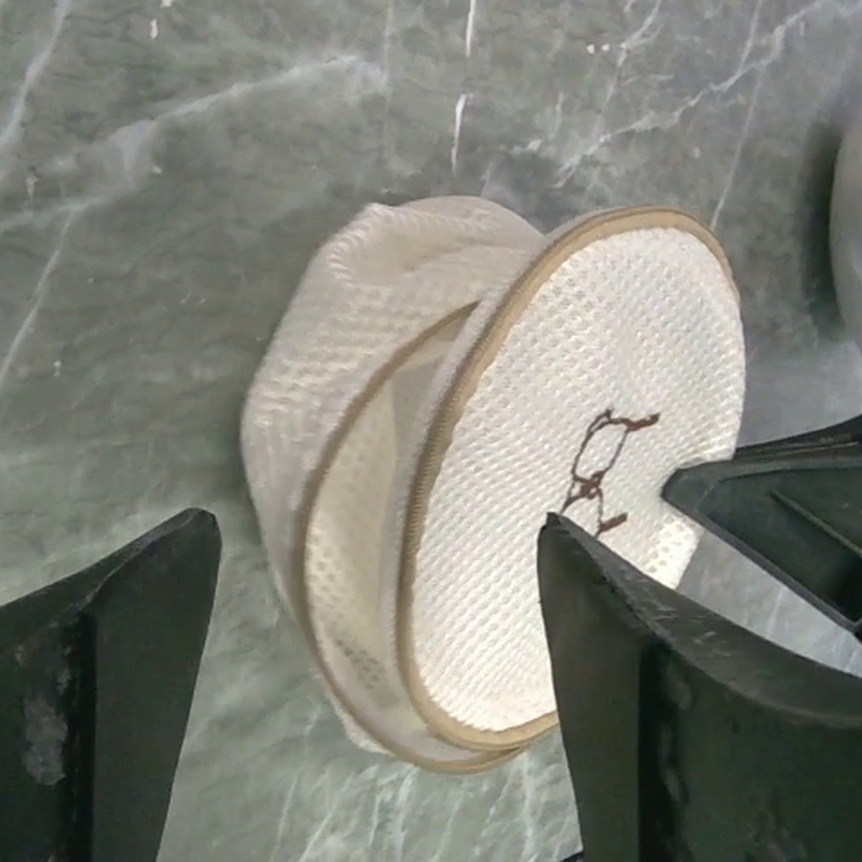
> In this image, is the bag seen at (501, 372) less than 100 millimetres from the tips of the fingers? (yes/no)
Yes.
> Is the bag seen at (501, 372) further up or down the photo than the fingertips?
Up.
